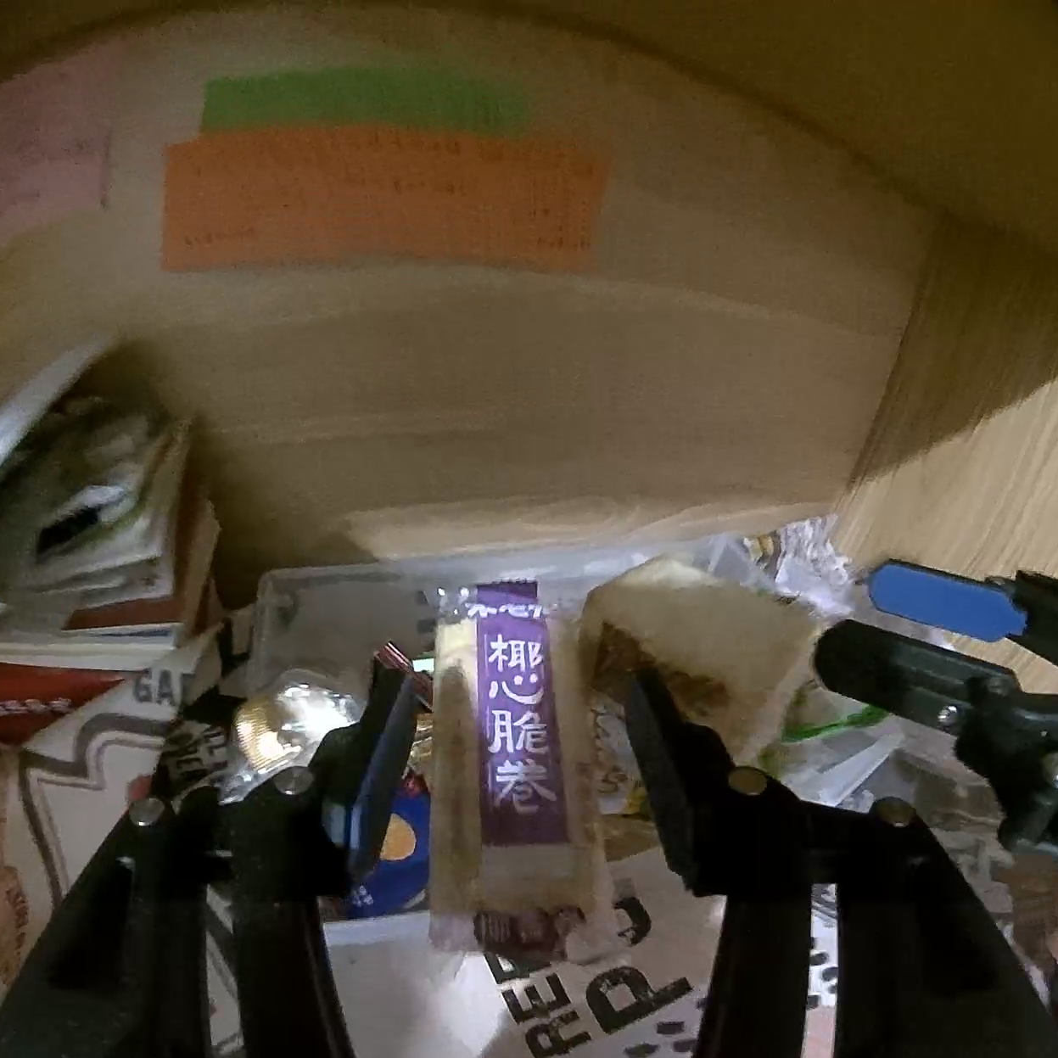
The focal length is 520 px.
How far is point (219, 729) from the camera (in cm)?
18.9
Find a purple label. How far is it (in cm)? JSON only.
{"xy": [520, 748], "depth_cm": 13.0}
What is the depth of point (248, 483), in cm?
24.1
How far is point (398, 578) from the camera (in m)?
0.293
